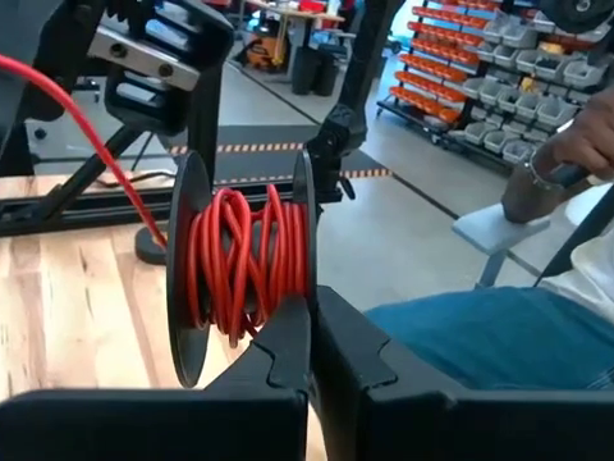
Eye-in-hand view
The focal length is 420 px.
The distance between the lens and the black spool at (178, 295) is 0.11 metres.
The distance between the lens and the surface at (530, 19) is 2.96 metres.
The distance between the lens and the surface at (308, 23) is 4.32 metres.
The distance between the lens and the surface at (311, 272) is 0.11 metres.
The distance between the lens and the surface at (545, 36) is 2.96 metres.
